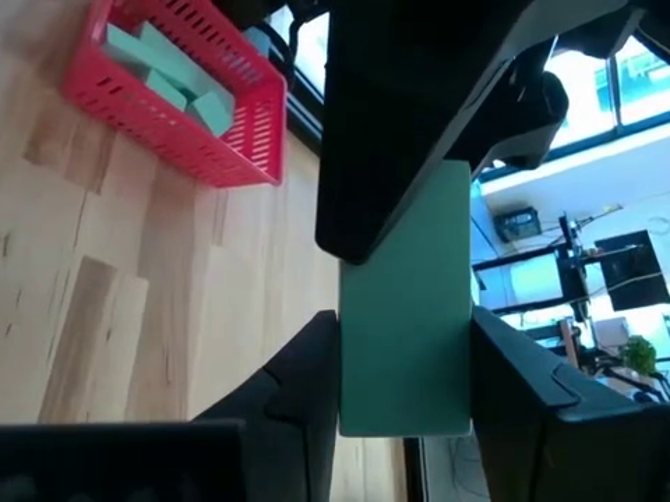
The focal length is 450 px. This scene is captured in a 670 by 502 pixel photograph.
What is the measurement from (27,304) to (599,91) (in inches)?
179.56

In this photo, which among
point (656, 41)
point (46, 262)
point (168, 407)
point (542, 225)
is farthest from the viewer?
point (542, 225)

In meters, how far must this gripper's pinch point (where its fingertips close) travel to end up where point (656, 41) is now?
0.116

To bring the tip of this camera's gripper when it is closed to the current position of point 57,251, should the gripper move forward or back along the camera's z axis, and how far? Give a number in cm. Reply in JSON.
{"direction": "forward", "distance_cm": 14.1}

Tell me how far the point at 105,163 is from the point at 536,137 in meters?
0.254

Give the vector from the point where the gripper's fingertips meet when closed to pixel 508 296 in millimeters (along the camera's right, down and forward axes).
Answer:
(1605, 404, 4037)

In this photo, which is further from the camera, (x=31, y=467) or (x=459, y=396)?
(x=459, y=396)

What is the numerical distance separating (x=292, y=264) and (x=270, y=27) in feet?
0.737

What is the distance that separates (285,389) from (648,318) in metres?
4.739

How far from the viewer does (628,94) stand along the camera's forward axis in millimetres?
3736

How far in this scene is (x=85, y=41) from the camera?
9.77 inches

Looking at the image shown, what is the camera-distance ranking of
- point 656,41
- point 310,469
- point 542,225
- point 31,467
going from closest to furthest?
point 31,467 < point 310,469 < point 656,41 < point 542,225

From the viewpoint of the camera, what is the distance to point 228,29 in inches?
13.66

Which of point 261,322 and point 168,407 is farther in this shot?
point 261,322

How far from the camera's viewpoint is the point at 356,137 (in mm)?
86

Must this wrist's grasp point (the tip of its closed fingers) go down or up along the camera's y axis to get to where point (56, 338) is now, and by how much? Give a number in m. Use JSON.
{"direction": "down", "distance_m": 0.026}

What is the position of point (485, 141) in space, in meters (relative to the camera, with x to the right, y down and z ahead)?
(0.045, -0.033, 0.135)

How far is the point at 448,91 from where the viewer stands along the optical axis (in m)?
0.077

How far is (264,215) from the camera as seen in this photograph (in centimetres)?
41.6

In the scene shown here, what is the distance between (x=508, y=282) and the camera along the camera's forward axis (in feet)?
13.871

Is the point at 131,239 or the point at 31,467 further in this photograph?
the point at 131,239

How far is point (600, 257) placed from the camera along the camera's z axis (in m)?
3.304

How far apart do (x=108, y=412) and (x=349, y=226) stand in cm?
22.3

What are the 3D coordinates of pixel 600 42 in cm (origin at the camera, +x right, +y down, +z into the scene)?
(7.7, -6.0, 12.6)

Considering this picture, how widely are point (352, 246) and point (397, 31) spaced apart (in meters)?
0.041

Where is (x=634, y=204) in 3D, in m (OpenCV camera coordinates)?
(2.905, -0.453, 4.239)

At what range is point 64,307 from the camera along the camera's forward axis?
0.245 meters
